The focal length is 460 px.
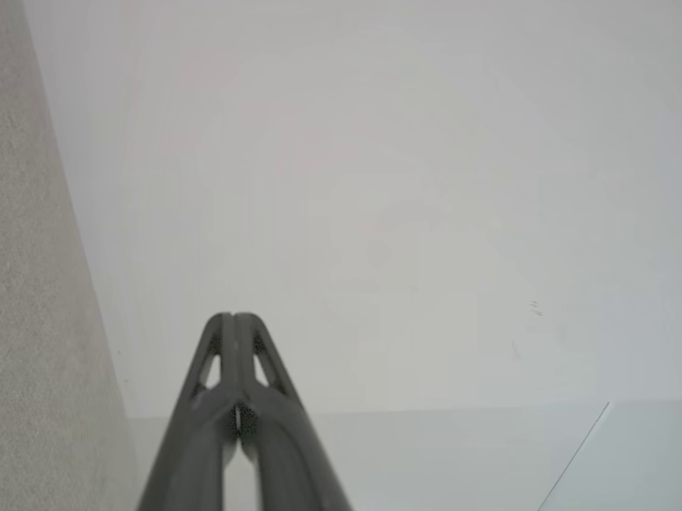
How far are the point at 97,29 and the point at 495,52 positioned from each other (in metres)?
0.402

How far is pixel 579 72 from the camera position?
1.669 feet

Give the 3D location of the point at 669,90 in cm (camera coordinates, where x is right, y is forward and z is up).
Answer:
(32.7, 53.0, 16.7)

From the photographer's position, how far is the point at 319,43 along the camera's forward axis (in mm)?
461

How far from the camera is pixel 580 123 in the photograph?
1.766 ft

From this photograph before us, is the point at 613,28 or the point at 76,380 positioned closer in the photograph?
the point at 76,380

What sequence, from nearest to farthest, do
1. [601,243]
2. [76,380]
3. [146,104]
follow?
1. [76,380]
2. [146,104]
3. [601,243]

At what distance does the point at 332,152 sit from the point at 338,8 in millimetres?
142

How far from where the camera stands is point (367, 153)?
52.7 cm

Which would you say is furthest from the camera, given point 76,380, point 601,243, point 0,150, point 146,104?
point 601,243

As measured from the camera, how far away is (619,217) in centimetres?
60.4

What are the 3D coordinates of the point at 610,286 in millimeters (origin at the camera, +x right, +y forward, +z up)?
(335, 660, -39)

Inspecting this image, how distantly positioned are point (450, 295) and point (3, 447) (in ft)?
1.765

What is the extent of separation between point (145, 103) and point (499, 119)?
37.8cm

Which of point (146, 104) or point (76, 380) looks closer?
point (76, 380)

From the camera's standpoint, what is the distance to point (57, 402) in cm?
27.4

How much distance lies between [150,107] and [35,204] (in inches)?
9.76

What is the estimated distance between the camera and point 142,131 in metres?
0.476

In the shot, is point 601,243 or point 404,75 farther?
point 601,243

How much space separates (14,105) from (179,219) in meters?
0.302

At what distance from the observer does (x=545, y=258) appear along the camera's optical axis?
630mm

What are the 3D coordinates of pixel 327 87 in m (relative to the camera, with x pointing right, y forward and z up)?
(-0.015, 0.483, 0.176)

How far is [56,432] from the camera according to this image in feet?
0.884
